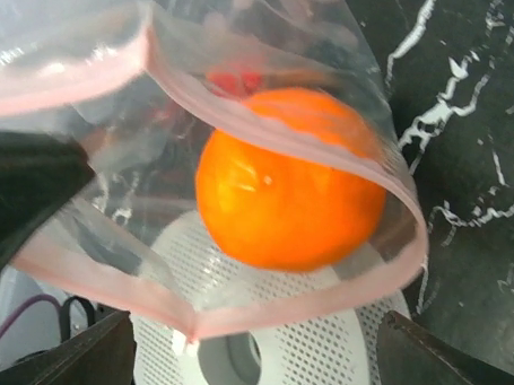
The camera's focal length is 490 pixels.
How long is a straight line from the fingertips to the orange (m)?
0.056 m
